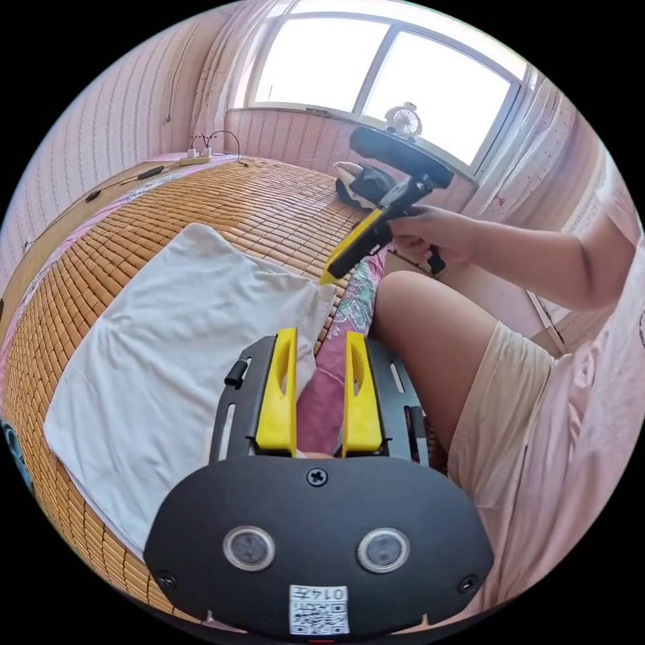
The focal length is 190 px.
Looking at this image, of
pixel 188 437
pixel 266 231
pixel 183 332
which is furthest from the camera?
pixel 266 231

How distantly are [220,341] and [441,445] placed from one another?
40.4 cm

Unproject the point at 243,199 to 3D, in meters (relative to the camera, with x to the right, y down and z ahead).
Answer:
(-0.254, -0.402, 0.476)

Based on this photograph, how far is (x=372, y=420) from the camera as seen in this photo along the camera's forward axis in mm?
68

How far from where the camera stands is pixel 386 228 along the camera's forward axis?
0.206m

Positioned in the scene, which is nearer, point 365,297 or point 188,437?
point 188,437

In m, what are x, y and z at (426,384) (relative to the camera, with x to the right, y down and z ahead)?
(0.168, 0.091, 0.278)

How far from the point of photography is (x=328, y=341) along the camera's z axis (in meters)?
0.282

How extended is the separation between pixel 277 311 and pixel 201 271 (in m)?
0.164

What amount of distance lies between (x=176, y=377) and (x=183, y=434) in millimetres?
71

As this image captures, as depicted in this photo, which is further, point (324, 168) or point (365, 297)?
point (324, 168)

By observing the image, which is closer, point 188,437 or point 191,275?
point 188,437

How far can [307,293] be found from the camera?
1.027 feet

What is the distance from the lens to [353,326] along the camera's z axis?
1.067ft

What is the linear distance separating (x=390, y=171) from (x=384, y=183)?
3.249ft

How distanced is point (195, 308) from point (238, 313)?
71 millimetres

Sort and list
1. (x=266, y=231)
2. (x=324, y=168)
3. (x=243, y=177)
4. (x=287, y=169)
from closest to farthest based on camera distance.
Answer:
(x=266, y=231)
(x=243, y=177)
(x=287, y=169)
(x=324, y=168)

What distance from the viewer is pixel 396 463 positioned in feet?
0.156

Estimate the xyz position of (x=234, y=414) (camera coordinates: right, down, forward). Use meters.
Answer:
(-0.037, 0.035, 0.067)

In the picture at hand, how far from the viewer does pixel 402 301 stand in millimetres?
338

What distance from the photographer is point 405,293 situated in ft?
1.114

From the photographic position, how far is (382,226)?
0.675 ft

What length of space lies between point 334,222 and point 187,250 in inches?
15.68
